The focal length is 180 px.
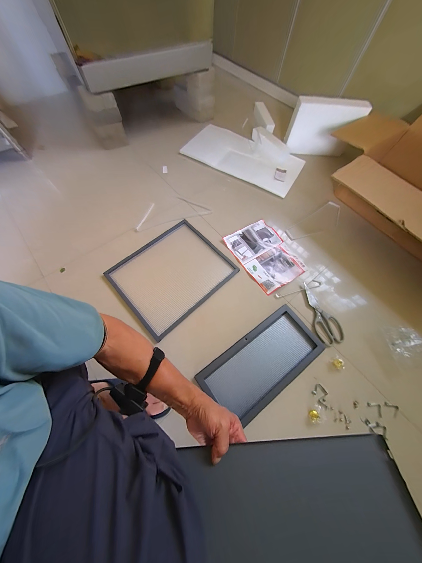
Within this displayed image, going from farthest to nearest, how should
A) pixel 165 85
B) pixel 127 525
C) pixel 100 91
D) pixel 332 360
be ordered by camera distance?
pixel 165 85
pixel 100 91
pixel 332 360
pixel 127 525

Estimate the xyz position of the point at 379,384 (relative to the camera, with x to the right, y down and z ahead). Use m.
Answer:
(0.563, 0.345, 0.598)

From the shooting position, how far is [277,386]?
0.50m

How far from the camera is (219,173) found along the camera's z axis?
0.85m

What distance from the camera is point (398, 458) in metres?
0.52

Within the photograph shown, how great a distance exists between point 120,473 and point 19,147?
4.142 ft

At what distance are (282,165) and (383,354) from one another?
0.87 m

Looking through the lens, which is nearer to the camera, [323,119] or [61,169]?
[323,119]

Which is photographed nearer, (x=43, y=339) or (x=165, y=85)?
(x=43, y=339)

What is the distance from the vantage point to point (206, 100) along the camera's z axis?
37.83 inches

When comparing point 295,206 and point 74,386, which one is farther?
point 295,206

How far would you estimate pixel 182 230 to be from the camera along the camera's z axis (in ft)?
2.35

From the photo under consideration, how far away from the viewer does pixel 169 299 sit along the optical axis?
61.7cm

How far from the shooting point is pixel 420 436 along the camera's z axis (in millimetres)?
528

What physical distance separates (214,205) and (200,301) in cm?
42.8

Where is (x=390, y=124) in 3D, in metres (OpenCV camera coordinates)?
(0.711, -0.621, 0.711)

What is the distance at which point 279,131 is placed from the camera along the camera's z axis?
129.5 centimetres

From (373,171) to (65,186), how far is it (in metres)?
1.39

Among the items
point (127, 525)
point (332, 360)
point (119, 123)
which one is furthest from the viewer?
point (119, 123)

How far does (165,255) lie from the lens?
68.3 cm

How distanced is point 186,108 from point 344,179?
0.96 meters

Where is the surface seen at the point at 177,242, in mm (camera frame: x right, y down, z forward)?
(-131, -154, 703)

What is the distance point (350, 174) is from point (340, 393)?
0.73 metres
